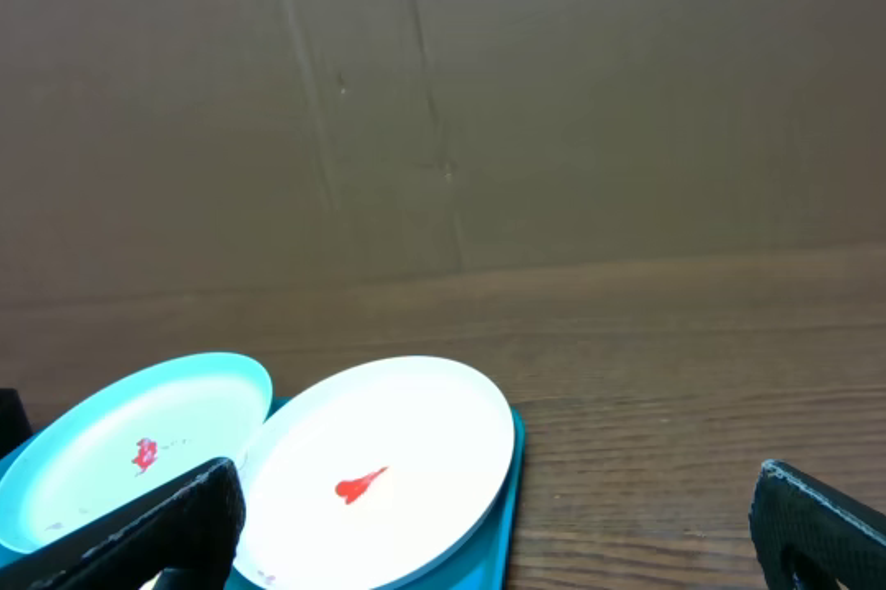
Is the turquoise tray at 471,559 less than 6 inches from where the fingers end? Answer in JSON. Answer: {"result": false}
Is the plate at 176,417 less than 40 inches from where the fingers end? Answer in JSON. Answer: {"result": true}
